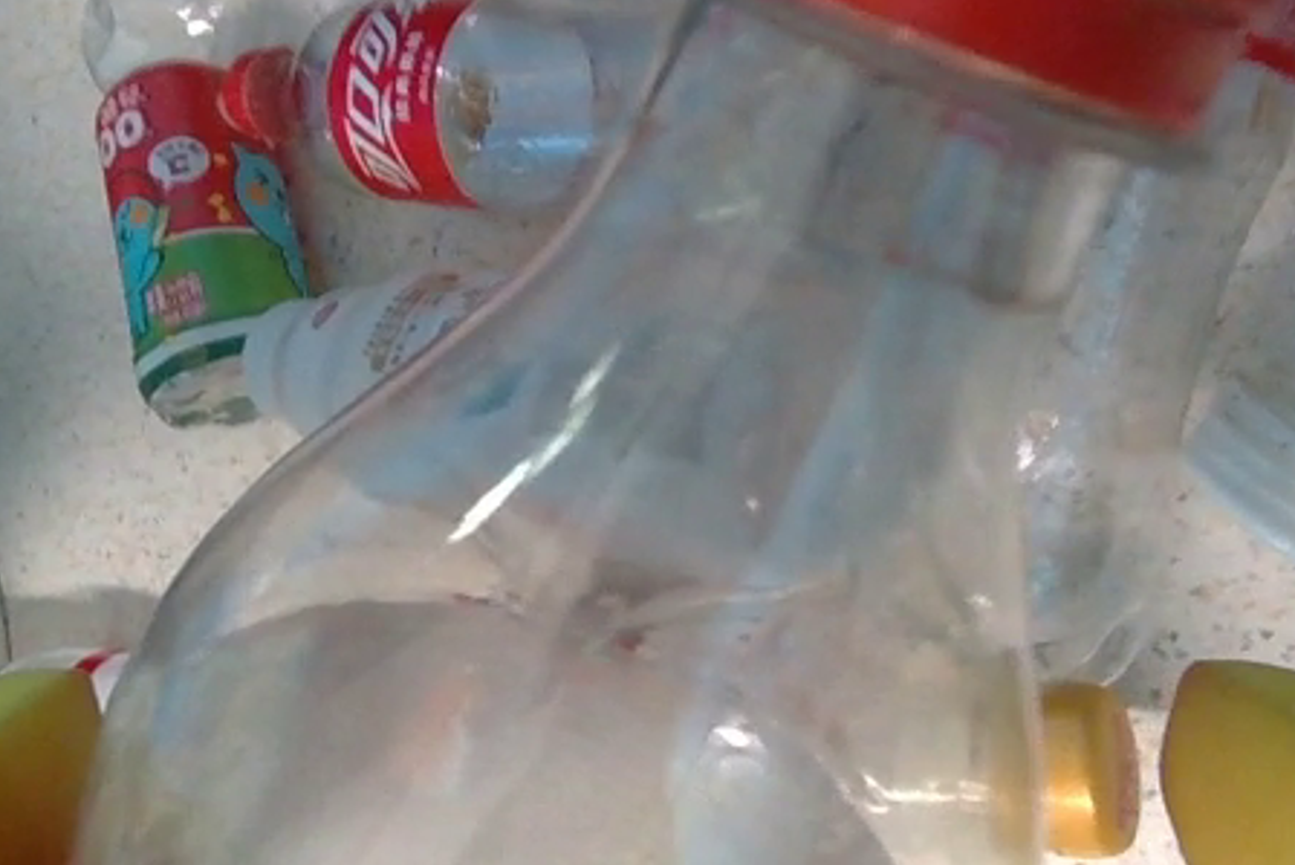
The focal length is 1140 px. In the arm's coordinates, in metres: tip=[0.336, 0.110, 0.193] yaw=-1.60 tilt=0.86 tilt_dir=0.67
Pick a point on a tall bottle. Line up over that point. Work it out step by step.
Tall bottle: pixel (206, 247)
Spot straight below the gripper: (1153, 572)
Offset right in the image ≈ -0.269 m
Offset up in the image ≈ 0.097 m
Image right, in the arm's axes = (cos(yaw), sin(yaw)) = (cos(-1.60), sin(-1.60)) = (-0.029, -1.000)
Image up, in the arm's axes = (-sin(yaw), cos(yaw)) = (1.000, -0.029)
Move = offset right * image right + offset up * image up = -0.269 * (-0.029, -1.000) + 0.097 * (1.000, -0.029) = (0.105, 0.266) m
Goal = tip + move = (0.336, 0.110) + (0.105, 0.266) = (0.441, 0.376) m
Distance to move = sqrt(0.105^2 + 0.266^2) = 0.286 m
Lined up before the move (within 0.02 m)? 0.286 >= 0.02, so no
